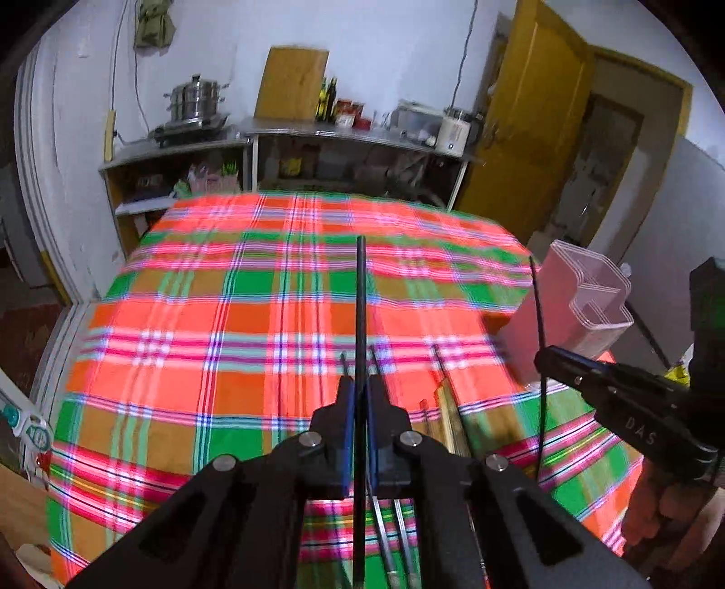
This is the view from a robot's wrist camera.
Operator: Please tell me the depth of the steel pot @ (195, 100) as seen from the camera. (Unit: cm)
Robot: 77.4
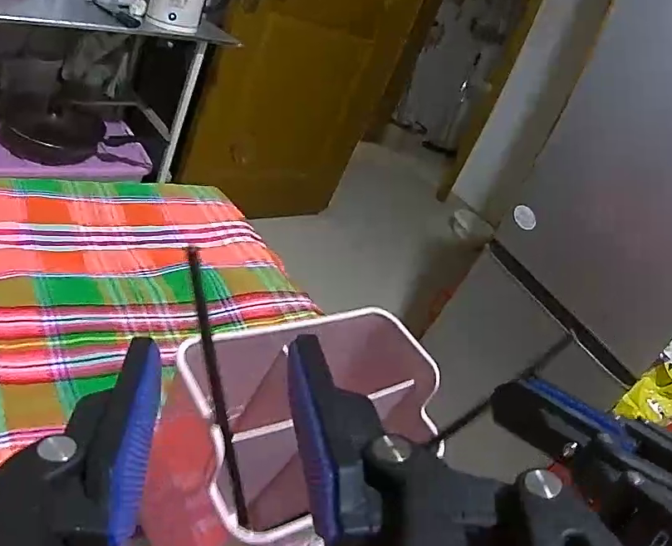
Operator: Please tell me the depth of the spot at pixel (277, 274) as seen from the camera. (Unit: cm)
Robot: 53.6
